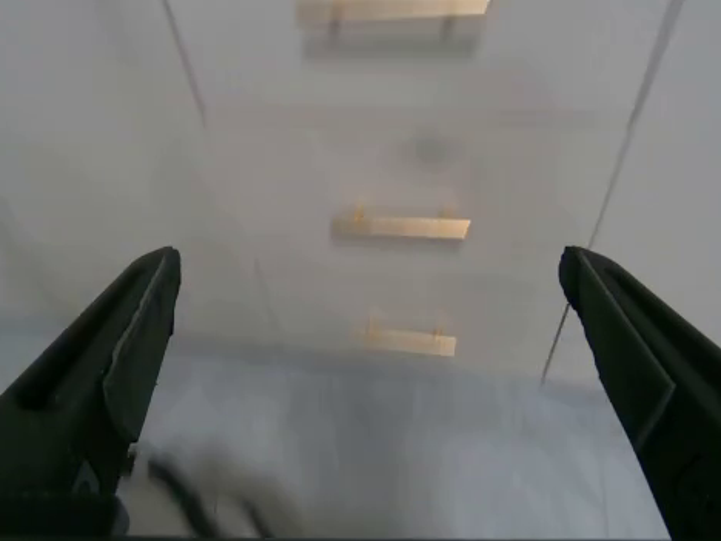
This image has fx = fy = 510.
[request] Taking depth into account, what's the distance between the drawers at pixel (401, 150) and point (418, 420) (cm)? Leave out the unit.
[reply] 44.7
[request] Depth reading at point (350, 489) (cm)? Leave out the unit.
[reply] 72.6
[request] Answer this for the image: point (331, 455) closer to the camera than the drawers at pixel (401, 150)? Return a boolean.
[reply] false
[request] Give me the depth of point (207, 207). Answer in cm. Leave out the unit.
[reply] 63.2
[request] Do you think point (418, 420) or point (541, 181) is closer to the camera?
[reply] point (541, 181)
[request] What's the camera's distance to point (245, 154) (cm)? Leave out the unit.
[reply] 54.6
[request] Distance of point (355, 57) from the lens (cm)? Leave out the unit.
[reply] 43.5
